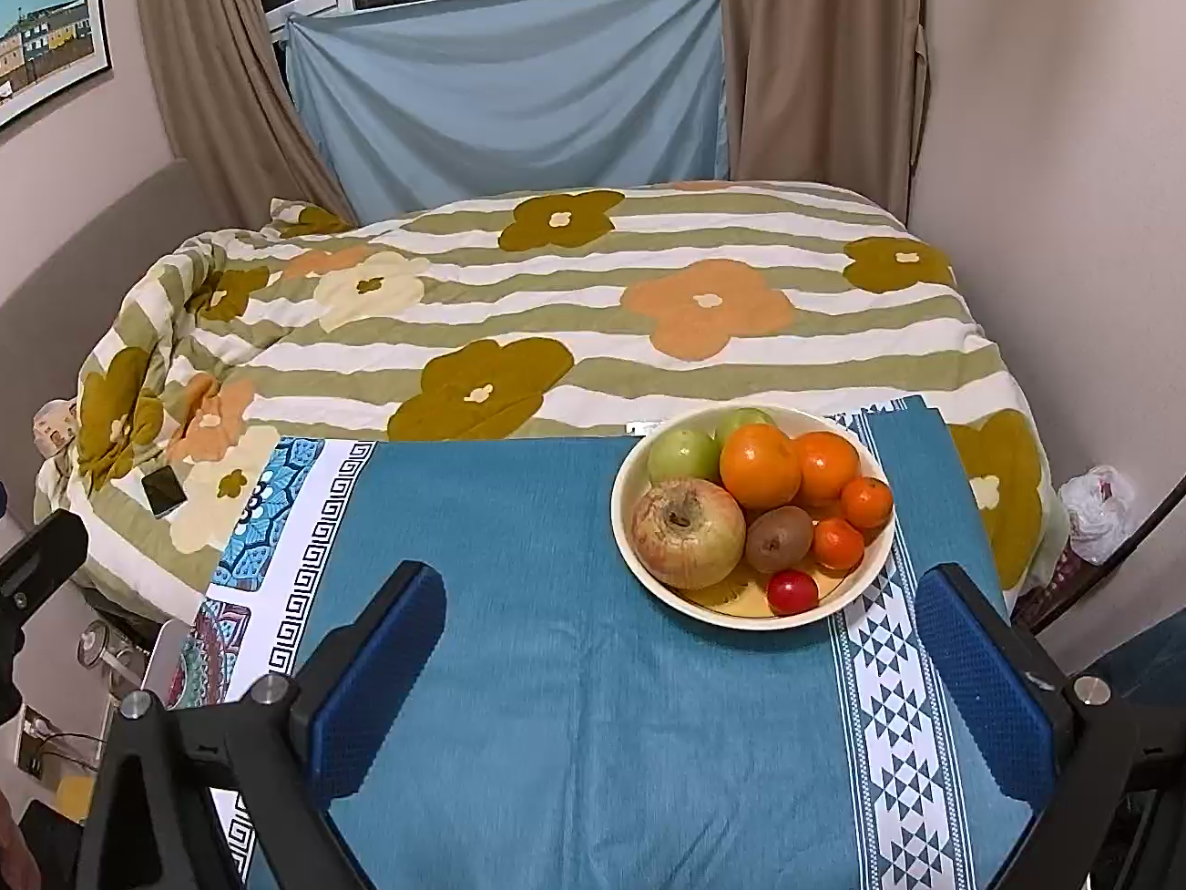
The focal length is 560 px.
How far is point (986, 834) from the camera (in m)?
0.221
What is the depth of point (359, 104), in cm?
128.2
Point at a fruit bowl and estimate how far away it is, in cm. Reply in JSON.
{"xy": [738, 600], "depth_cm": 35.6}
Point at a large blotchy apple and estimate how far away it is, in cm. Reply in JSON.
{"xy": [687, 526], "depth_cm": 33.6}
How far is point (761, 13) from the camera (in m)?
1.094
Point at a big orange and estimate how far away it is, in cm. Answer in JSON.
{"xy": [758, 456], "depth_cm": 35.1}
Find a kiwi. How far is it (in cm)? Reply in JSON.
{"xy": [778, 538], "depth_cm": 32.6}
